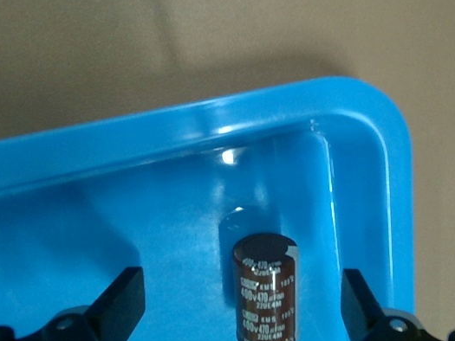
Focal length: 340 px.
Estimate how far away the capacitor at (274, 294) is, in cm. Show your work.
Real span ≈ 2.6 cm
Edges: (237, 294), (296, 294)
Apparent span = 296 - 237 = 59 px
Distance = focal length × real span / apparent span = 340 × 2.6 / 59 = 15.0 cm
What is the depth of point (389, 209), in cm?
14.2
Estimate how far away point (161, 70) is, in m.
0.133
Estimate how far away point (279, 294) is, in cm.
13.9
